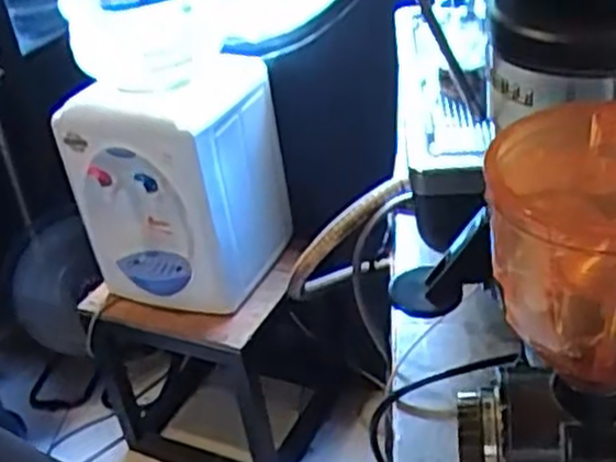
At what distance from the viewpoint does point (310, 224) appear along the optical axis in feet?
5.443

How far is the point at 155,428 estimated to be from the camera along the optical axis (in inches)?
76.60

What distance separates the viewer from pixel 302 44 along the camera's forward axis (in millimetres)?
1504

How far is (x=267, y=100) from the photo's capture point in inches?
62.64

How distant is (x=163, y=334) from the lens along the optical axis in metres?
1.592

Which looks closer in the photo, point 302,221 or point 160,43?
point 160,43

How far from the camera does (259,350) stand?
1971mm

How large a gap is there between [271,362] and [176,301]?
464mm

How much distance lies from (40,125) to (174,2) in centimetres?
66.6

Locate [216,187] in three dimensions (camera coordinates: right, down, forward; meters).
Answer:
(-0.158, -0.076, 1.408)

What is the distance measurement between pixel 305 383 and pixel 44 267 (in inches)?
26.51

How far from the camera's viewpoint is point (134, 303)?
5.333 feet

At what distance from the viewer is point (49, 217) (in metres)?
1.860

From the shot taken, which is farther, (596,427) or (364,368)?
(364,368)

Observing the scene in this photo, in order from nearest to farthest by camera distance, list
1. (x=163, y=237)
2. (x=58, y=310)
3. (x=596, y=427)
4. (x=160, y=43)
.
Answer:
(x=596, y=427) → (x=160, y=43) → (x=163, y=237) → (x=58, y=310)

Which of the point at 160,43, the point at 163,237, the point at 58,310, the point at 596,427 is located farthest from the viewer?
the point at 58,310

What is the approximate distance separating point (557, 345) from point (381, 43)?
988 mm

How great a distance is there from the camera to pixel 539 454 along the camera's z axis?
41.5 cm

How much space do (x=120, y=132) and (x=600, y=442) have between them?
110.9cm

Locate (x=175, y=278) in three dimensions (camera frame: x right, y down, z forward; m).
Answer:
(-0.256, 0.091, 1.563)

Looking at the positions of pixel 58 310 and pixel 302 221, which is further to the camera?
pixel 58 310

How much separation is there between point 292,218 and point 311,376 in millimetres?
469

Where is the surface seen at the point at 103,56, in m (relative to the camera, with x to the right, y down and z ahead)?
(-0.340, -0.291, 1.356)
